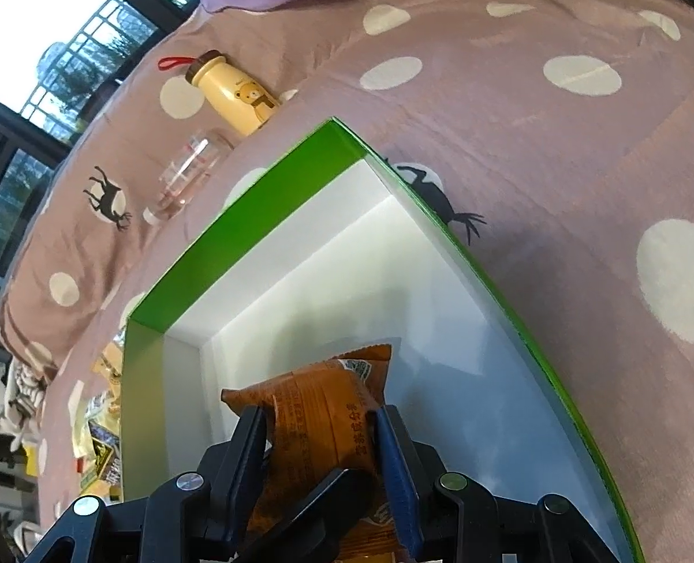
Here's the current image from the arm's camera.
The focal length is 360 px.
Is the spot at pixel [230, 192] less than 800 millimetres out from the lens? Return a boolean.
True
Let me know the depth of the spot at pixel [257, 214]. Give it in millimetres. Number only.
210
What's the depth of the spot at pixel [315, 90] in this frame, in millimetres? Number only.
391
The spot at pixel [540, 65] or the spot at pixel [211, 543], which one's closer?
spot at pixel [211, 543]
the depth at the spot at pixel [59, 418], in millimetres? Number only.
420
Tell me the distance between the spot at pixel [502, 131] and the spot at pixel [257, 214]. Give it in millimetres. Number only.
174
